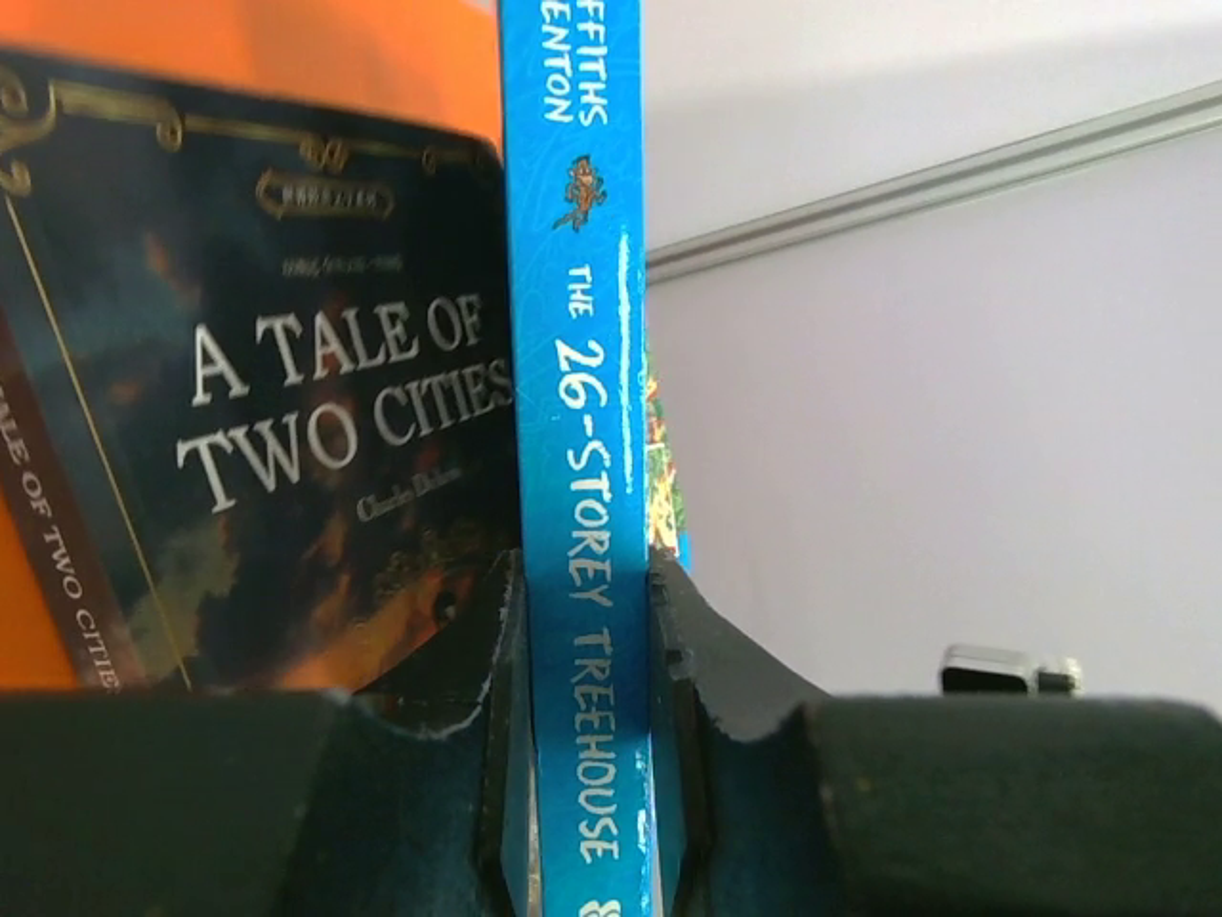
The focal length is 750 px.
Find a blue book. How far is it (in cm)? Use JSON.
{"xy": [569, 58], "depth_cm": 10.6}
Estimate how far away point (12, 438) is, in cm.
10.7
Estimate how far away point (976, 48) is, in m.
0.653
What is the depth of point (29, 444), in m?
0.107
